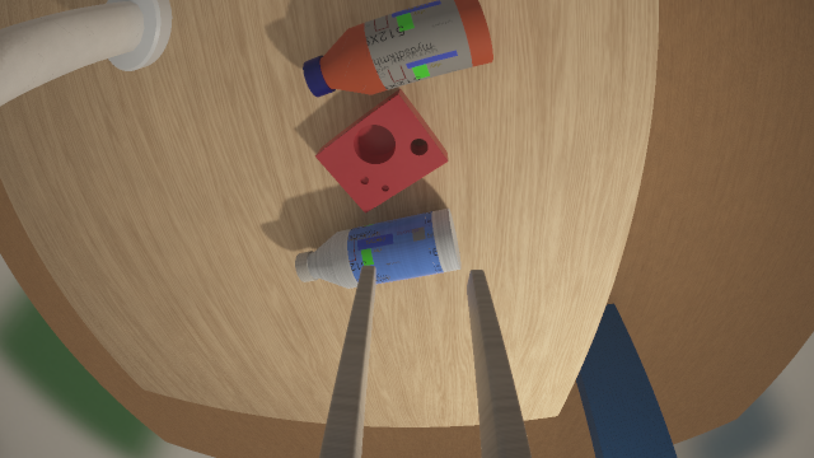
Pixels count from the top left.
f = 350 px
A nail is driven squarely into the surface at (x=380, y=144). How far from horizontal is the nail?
90°

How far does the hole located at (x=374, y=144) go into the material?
0.8 in

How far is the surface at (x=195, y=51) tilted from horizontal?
0°

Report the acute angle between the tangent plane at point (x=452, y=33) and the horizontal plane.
4°

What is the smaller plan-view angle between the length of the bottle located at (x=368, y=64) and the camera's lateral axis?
17°

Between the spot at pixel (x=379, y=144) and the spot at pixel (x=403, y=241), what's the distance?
3.4 in

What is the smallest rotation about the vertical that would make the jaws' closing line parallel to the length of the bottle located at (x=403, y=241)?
18°

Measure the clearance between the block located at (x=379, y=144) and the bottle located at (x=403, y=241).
0.5 in

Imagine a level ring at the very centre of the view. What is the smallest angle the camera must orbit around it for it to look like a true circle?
34°

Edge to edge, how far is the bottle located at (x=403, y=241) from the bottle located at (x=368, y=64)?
4.4 in

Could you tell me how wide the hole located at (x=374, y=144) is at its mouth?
1.3 in

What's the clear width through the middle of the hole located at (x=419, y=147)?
0.6 in

